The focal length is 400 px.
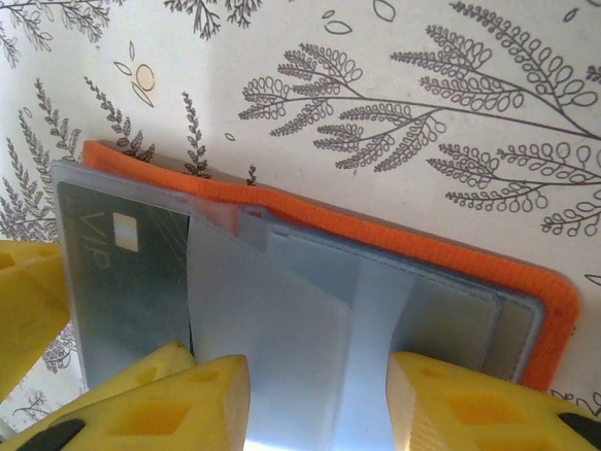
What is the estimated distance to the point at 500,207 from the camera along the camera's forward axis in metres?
0.08

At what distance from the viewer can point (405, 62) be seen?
3.07 inches

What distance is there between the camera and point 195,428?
62mm

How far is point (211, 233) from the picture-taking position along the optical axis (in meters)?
0.11

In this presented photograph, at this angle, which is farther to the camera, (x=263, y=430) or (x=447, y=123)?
(x=263, y=430)

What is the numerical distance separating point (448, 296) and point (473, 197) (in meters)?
0.02

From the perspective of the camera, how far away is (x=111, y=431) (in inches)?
2.49

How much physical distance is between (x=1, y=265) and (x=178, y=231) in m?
0.07

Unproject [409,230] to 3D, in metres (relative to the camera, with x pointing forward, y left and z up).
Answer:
(0.088, -0.024, -0.001)

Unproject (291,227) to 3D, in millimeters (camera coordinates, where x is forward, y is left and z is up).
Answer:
(99, 2, 0)

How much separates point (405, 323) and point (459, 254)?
0.02 m

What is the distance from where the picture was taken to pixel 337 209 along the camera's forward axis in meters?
0.10

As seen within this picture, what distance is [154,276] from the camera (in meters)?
0.12

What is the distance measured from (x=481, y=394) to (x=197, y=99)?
0.10 metres

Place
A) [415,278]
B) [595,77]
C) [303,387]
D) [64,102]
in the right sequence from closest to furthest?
1. [595,77]
2. [415,278]
3. [303,387]
4. [64,102]

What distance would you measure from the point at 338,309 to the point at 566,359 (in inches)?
1.90

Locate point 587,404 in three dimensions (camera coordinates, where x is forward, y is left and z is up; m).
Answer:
(0.079, -0.058, -0.036)

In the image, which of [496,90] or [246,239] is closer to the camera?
[496,90]

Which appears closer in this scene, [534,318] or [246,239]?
[534,318]

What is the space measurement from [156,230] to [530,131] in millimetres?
95

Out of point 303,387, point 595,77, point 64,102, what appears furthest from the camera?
point 64,102

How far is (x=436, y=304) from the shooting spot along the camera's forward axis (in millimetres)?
84

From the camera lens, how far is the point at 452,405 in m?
0.07
